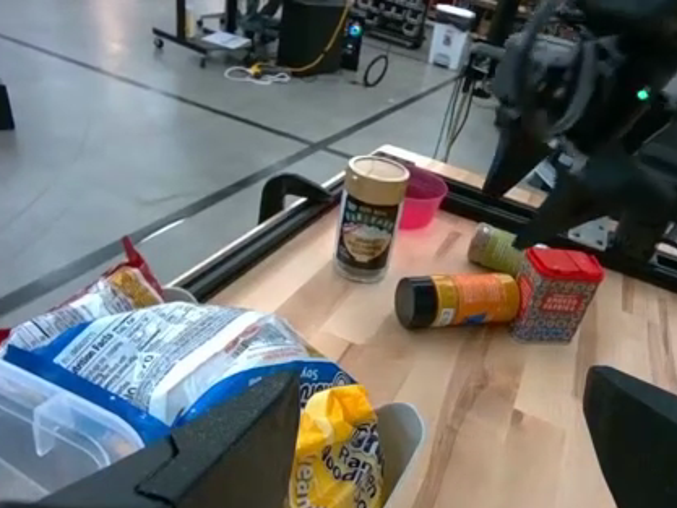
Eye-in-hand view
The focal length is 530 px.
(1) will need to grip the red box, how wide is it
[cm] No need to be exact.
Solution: Around 6 cm, I'd say.
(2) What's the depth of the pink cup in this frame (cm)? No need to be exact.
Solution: About 68 cm from the camera.
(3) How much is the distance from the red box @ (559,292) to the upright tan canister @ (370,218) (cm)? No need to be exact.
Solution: Straight line: 18 cm.
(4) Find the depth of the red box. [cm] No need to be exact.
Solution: Close to 47 cm.
